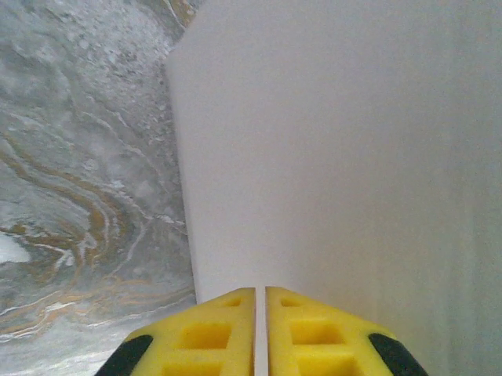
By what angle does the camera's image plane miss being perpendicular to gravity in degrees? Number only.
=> 36
